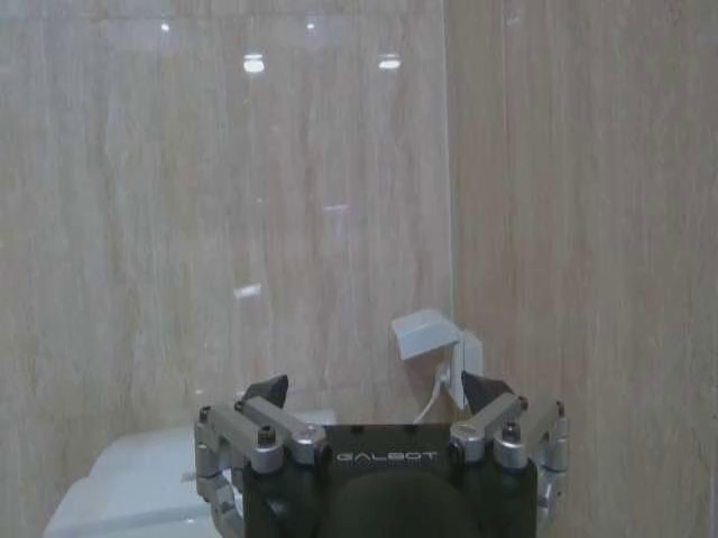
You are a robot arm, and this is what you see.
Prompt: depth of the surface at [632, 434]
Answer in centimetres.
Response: Looks like 33.8 centimetres.

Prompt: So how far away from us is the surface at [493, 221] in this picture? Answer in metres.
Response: I'd estimate 0.591 metres.

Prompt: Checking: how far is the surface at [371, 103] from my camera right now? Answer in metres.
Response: 0.754 metres from the camera.

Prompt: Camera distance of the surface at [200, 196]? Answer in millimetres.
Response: That's 735 millimetres.

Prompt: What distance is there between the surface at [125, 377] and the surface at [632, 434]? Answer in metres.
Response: Roughly 0.841 metres.

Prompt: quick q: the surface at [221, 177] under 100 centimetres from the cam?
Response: Yes

